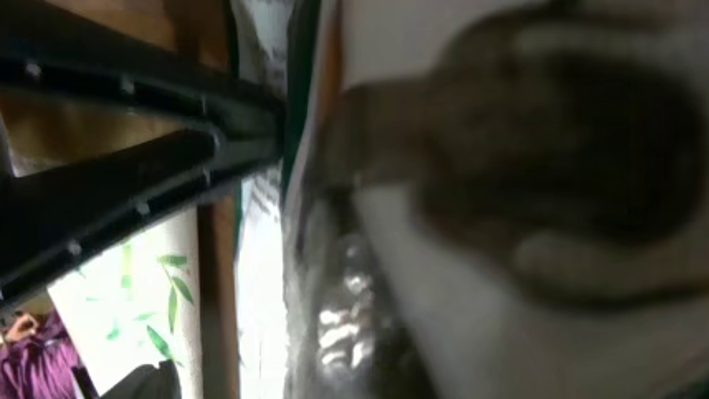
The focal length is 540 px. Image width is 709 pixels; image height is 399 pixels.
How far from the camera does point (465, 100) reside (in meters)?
0.08

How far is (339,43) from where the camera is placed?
3.56 inches

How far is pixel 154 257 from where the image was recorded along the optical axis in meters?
0.14

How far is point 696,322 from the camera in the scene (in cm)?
6.6

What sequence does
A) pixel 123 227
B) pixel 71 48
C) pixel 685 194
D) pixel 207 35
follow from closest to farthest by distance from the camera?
pixel 685 194
pixel 71 48
pixel 123 227
pixel 207 35

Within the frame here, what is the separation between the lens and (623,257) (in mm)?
69

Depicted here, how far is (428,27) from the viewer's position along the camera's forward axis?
79mm

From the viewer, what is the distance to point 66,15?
0.313 feet

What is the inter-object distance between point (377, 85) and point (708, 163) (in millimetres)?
45

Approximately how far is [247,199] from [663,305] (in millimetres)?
96

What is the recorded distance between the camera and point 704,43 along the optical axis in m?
0.06

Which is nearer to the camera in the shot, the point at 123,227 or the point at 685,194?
the point at 685,194

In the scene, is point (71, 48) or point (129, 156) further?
point (129, 156)

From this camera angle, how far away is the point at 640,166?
6.7cm

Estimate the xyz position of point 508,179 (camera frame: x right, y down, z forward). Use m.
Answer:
(0.021, -0.003, 0.077)

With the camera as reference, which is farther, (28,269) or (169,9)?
(169,9)

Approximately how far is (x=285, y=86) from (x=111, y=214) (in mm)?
45

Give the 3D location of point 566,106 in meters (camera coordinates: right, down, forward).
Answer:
(0.027, -0.012, 0.071)

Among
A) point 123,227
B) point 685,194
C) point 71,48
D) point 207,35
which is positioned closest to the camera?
point 685,194

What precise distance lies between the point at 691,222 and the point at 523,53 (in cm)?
2.8

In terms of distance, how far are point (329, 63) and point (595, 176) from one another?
1.83 inches

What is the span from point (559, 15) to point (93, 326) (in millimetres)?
146

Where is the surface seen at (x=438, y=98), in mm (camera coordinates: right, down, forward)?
(12, -15, 81)
